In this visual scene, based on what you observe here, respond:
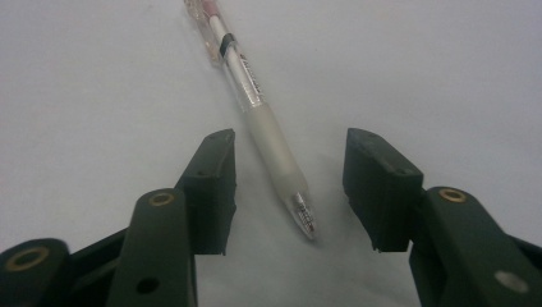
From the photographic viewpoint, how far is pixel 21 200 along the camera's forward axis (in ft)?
0.343

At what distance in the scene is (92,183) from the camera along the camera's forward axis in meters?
0.108

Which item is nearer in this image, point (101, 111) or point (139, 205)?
point (139, 205)

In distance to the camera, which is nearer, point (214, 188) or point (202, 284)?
point (214, 188)

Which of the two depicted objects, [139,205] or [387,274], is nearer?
[139,205]

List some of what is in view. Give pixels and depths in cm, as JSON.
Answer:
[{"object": "pen", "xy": [256, 108], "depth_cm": 11.9}]

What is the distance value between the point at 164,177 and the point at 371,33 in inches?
4.97

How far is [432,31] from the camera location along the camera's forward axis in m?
0.150

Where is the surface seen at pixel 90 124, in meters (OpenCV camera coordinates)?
(-0.077, -0.013, 0.118)

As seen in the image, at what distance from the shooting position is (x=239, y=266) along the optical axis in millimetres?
98

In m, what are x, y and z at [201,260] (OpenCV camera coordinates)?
(-0.024, 0.038, 0.098)

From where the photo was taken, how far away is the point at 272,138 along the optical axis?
0.114 metres

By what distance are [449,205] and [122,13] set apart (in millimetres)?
169

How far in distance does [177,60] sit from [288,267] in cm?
10.6

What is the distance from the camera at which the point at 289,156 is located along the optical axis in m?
0.111

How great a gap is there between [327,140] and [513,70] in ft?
0.352

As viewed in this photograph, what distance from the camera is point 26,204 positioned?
0.104m

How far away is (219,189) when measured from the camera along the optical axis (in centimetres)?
7.3
